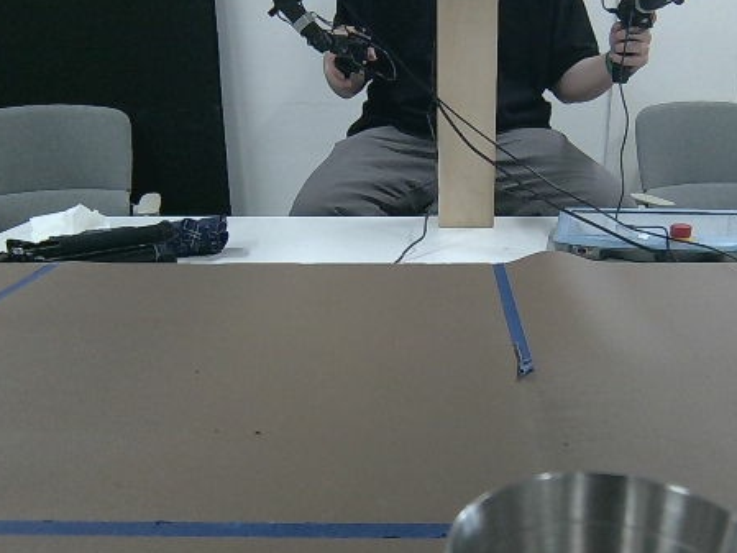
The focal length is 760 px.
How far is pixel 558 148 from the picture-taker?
1527mm

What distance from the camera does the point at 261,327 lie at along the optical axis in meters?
0.55

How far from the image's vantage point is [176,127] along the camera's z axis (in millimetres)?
2457

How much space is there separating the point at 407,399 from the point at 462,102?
895 mm

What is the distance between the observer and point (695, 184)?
2.30m

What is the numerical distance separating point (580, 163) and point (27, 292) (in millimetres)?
1112

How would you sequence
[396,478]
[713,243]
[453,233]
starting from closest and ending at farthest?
1. [396,478]
2. [713,243]
3. [453,233]

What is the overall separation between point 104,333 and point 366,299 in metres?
0.19

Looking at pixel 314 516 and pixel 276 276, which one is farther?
pixel 276 276

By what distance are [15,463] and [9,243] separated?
720 millimetres

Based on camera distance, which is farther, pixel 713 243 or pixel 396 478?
pixel 713 243

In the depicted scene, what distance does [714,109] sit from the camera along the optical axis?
2.27 meters

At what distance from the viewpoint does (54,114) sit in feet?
7.66

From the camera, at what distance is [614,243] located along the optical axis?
105.4 cm

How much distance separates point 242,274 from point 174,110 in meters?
1.90

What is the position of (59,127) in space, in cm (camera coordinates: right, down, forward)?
(-90.3, -43.7, 234.5)

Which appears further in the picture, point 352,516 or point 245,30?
point 245,30

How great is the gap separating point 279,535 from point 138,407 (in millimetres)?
154

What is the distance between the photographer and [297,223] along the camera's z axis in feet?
4.45

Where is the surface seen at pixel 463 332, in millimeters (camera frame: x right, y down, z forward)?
(65, 38, 520)

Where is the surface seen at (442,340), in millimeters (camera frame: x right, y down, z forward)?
(50, 43, 508)

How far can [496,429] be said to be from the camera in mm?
386

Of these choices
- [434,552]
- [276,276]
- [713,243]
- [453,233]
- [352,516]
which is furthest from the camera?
[453,233]
